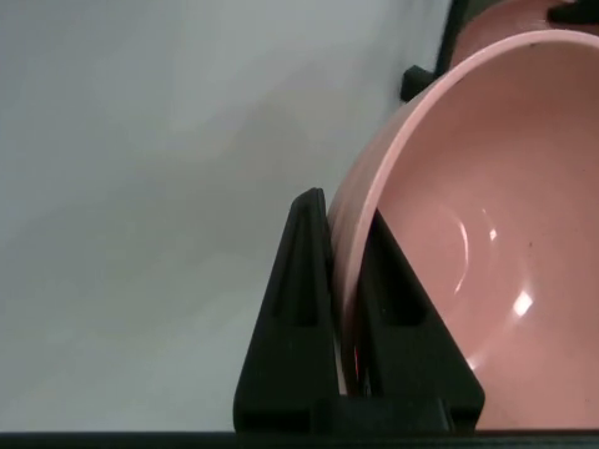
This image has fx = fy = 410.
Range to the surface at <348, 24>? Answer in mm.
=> 178 mm
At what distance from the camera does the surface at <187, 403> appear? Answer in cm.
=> 31.0 cm
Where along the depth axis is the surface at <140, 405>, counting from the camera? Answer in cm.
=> 26.3 cm
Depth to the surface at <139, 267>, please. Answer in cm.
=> 18.3 cm
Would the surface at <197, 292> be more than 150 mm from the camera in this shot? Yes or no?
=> Yes
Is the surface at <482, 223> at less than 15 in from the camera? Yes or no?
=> Yes
